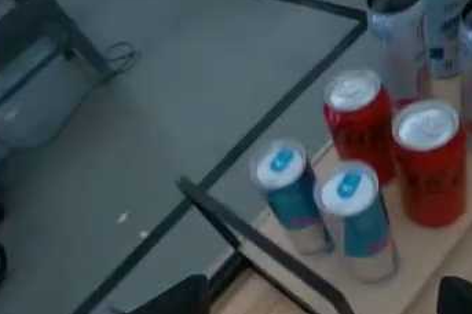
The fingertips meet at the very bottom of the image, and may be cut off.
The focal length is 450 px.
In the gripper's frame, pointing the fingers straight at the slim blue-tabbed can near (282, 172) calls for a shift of 2.1 centimetres left and 3.5 centimetres down.
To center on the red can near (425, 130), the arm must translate right.
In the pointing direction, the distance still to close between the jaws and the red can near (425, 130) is 28.4 centimetres.
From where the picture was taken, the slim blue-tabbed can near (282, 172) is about 38.7 centimetres away.
